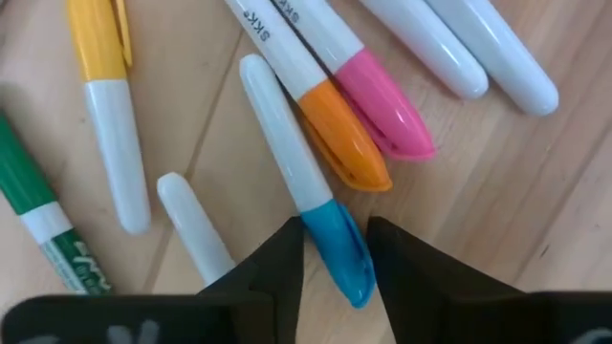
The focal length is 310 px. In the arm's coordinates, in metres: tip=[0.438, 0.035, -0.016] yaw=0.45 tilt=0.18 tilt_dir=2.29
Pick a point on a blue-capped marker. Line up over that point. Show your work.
Blue-capped marker: pixel (305, 203)
Spot straight below the gripper: (336, 225)
Offset right in the picture ≈ -0.011 m
Offset up in the picture ≈ 0.012 m
Picture right, in the arm's axes = (cos(yaw), sin(yaw)) = (cos(0.45), sin(0.45)) = (0.900, 0.435)
Picture up, in the arm's axes = (-sin(yaw), cos(yaw)) = (-0.435, 0.900)
Move = offset right * picture right + offset up * picture up = -0.011 * (0.900, 0.435) + 0.012 * (-0.435, 0.900) = (-0.015, 0.006) m
Goal = tip + move = (0.438, 0.035) + (-0.015, 0.006) = (0.423, 0.041) m
Length of the move = sqrt((-0.015)^2 + 0.006^2) = 0.016 m
Already lined up (within 0.02 m)? 0.016 < 0.02, so yes
